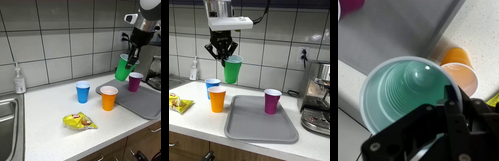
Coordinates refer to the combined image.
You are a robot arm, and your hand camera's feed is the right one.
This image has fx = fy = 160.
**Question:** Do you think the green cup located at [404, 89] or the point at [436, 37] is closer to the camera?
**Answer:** the green cup located at [404, 89]

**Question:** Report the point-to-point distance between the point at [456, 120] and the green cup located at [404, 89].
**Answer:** approx. 13.8cm

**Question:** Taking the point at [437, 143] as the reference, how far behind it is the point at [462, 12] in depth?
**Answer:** approx. 26.2cm

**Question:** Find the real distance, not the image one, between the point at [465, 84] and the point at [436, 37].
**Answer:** approx. 13.2cm

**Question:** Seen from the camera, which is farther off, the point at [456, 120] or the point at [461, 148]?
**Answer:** the point at [456, 120]

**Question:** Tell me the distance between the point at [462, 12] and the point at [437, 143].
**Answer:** approx. 32.9cm

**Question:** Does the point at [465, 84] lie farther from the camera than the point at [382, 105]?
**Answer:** yes

